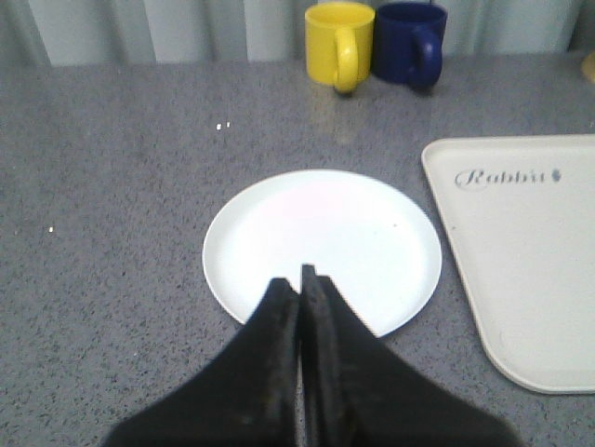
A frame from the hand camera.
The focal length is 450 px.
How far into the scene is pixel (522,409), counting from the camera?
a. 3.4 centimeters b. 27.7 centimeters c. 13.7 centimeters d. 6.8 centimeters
b.
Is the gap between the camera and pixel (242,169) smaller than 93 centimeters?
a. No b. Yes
b.
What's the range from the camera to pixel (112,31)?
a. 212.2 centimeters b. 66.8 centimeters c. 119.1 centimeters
b.
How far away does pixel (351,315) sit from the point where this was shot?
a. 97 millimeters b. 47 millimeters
a.
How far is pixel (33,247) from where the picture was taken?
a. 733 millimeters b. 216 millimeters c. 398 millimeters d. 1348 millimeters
c.
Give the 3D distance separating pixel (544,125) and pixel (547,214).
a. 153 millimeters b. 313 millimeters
a.
